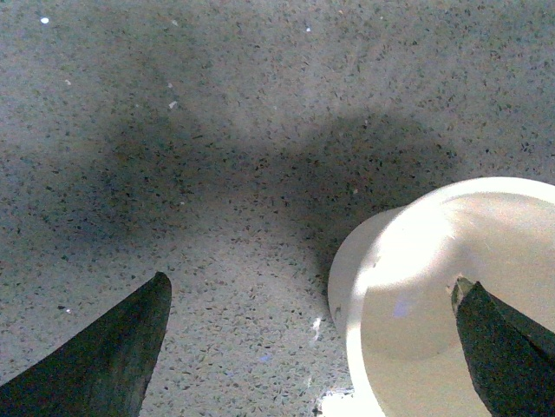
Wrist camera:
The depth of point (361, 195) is 187 mm.
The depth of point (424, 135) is 189 mm.
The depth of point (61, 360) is 65 mm.
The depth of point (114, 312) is 80 mm.
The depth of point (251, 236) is 185 mm.
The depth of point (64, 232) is 186 mm.
